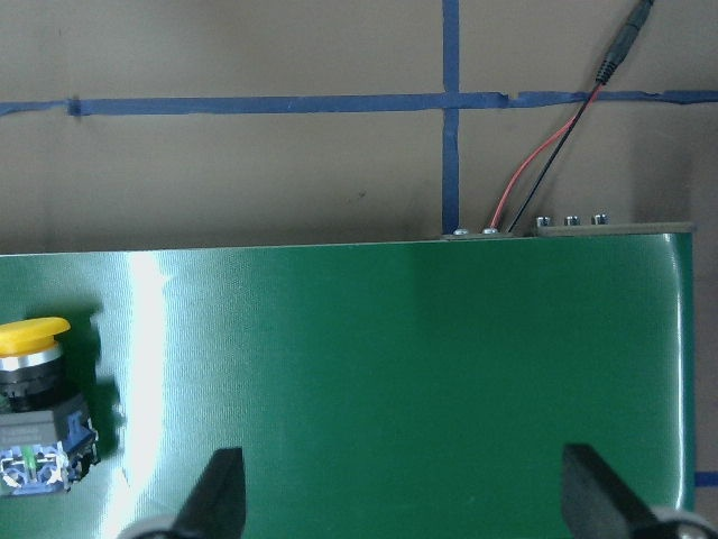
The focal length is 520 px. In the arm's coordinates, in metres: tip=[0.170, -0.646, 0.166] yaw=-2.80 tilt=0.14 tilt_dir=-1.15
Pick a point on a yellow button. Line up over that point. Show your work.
Yellow button: at (30, 386)
Going straight down, the gripper lands at: (388, 390)
Error right in the image ≈ -0.170 m
Error up in the image ≈ 0.007 m
Image right, in the arm's axes = (cos(yaw), sin(yaw)) = (cos(-2.80), sin(-2.80)) = (-0.942, -0.335)
Image up, in the arm's axes = (-sin(yaw), cos(yaw)) = (0.335, -0.942)
Move = error right × image right + error up × image up = -0.170 × (-0.942, -0.335) + 0.007 × (0.335, -0.942) = (0.162, 0.050) m
Target = tip + move = (0.170, -0.646) + (0.162, 0.050) = (0.332, -0.596) m
Distance to move = √(0.162² + 0.050²) = 0.170 m
Lined up already (within 0.02 m)? 0.170 ≥ 0.02, so no
